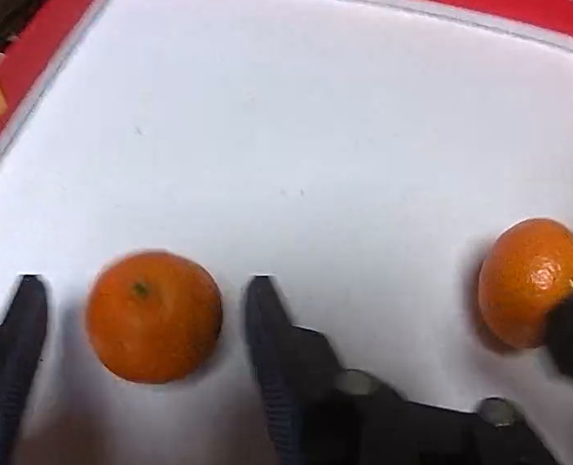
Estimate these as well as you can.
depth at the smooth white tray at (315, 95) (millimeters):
190
